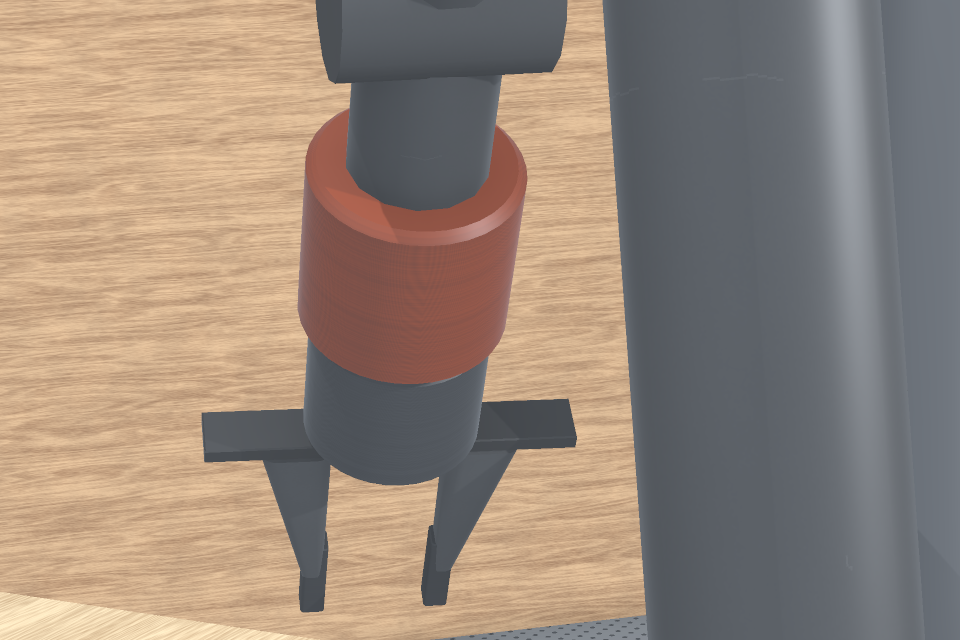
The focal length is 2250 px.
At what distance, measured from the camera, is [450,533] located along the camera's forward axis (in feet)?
2.646

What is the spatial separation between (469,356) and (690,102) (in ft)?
1.217

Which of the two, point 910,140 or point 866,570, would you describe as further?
point 910,140

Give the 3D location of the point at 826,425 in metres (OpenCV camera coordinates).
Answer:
(0.052, 0.016, 0.338)

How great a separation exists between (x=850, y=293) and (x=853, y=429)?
2.1 cm

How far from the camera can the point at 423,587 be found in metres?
0.837

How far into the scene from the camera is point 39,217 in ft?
11.763

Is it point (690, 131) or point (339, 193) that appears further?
point (339, 193)

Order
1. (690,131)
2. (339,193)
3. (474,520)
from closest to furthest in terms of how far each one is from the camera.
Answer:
1. (690,131)
2. (339,193)
3. (474,520)

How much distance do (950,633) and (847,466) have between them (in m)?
0.354

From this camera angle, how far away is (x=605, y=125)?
12.406 feet

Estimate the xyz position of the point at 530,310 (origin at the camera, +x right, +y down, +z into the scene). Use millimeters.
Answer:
(86, -16, 3807)

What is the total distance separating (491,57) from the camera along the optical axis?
0.622m

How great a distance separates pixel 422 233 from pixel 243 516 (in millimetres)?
3132

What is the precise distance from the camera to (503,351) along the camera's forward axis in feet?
12.494

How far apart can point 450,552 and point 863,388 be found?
19.11 inches

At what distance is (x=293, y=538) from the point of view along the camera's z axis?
0.797 m

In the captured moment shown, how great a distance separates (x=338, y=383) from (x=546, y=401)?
9.3cm

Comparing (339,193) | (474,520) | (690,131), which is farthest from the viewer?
(474,520)

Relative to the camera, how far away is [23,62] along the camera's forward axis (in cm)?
353.7

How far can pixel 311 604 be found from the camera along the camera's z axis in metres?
0.829

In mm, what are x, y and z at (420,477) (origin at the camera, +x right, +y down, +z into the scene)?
(-20, 52, 746)
